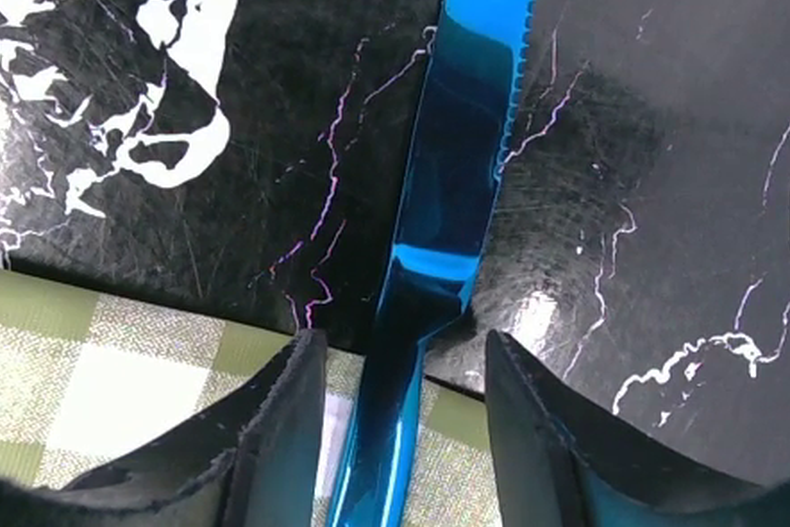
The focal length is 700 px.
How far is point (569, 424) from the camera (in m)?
0.094
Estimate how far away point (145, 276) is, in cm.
14.3
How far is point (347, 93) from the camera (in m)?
0.142
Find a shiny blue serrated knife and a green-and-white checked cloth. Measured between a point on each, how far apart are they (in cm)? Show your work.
Shiny blue serrated knife: pixel (469, 97), depth ~ 14.6 cm
Green-and-white checked cloth: pixel (24, 377), depth ~ 13.3 cm
Gap across the image ~ 10.3 cm
Depth gap = 14.6 - 13.3 = 1.3 cm
Total distance = sqrt(gap across the image**2 + depth gap**2) = sqrt(10.3**2 + 1.3**2) = 10.4 cm
